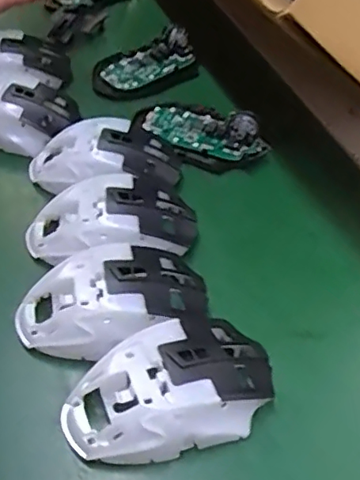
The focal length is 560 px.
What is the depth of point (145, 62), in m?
0.500
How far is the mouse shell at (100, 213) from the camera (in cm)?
37.8
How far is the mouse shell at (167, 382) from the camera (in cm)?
29.6
